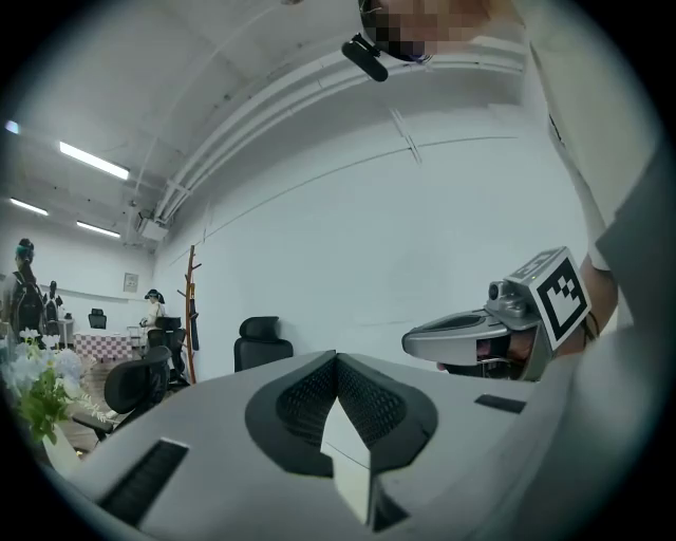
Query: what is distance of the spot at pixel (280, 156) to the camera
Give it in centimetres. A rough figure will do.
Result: Estimated at 137 centimetres.
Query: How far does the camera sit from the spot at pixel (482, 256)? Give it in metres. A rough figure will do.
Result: About 0.64 metres from the camera.
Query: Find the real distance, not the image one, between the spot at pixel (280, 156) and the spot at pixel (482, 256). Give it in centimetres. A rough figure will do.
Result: Straight line: 185 centimetres.
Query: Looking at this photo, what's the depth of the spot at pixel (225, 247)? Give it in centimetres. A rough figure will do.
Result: The camera is 146 centimetres from the spot at pixel (225, 247).
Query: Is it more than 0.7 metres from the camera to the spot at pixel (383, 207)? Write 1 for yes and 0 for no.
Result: 1
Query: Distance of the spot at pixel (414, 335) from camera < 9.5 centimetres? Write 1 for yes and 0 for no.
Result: 0
